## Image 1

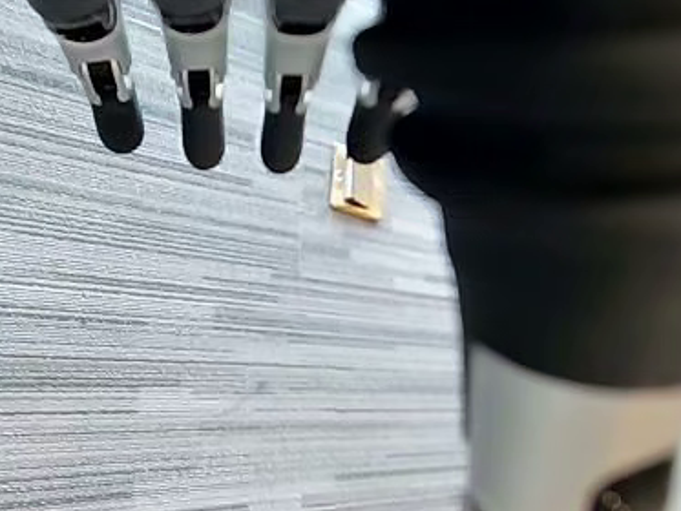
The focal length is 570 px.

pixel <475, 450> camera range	83 millimeters
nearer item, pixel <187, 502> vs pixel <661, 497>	pixel <661, 497>
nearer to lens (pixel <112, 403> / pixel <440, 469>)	pixel <112, 403>
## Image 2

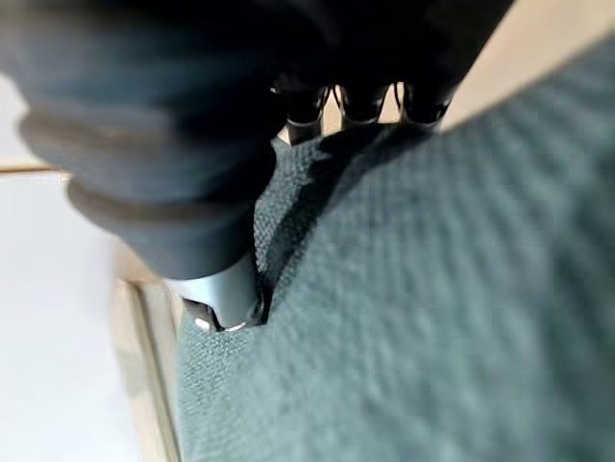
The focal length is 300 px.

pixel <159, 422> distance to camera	593 millimeters
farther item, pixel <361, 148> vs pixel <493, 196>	pixel <361, 148>
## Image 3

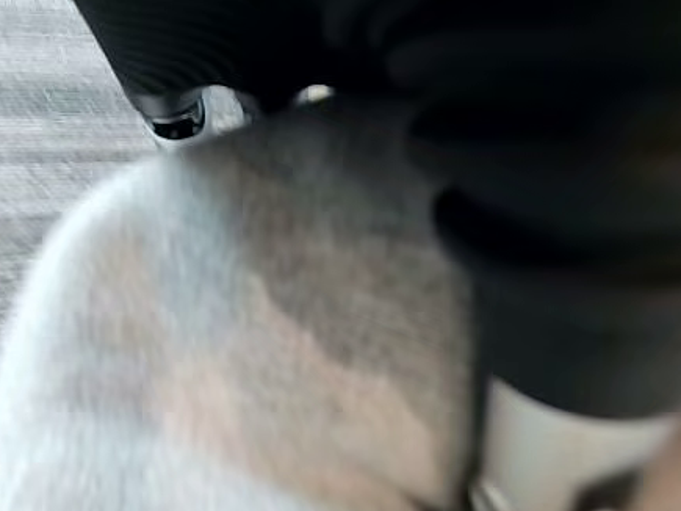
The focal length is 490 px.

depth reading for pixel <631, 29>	45 millimeters
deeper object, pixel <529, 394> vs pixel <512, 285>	pixel <529, 394>
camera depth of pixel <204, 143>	110 millimeters
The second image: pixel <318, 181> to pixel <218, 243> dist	46 millimeters
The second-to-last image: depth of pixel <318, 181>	100 millimeters
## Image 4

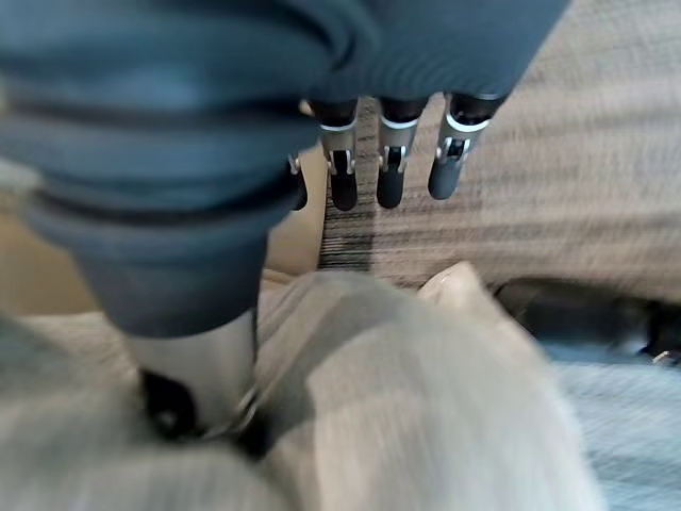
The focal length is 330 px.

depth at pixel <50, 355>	67 millimeters
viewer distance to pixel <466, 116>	113 millimeters
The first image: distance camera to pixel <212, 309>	723 millimeters
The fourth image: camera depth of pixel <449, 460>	75 millimeters
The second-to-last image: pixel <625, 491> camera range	89 millimeters
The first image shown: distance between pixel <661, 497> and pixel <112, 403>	645 millimeters
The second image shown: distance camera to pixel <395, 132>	82 millimeters
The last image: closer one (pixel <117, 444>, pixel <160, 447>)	pixel <117, 444>
